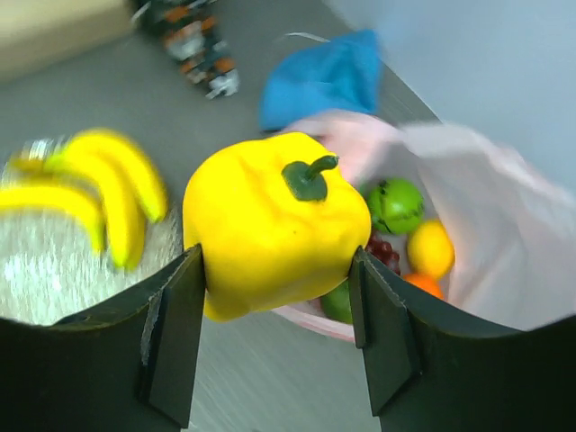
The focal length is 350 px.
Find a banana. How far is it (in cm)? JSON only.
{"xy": [106, 143], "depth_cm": 42.4}
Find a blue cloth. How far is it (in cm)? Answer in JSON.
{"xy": [330, 76], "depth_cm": 57.3}
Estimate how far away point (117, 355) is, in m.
0.065
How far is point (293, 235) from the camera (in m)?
0.122
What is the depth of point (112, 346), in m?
0.063
